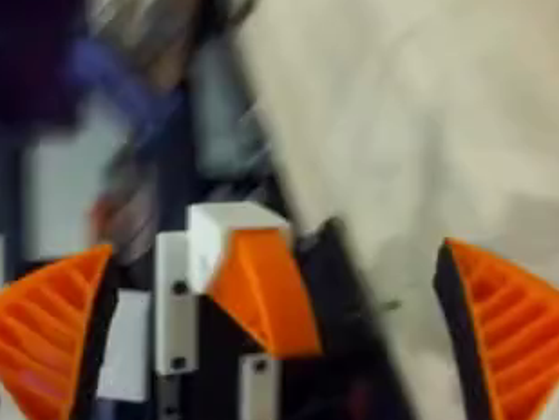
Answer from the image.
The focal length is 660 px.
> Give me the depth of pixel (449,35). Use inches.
16.8 in
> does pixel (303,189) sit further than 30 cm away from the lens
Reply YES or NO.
YES
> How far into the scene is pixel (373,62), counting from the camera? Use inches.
20.3 in
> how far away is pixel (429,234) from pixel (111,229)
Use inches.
77.6 in
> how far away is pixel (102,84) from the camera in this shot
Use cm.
110.4 cm
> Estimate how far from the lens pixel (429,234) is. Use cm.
45.2 cm
